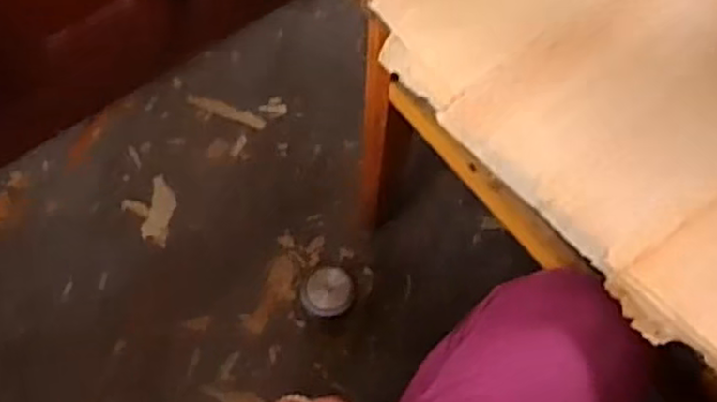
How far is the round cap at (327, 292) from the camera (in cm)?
93.5
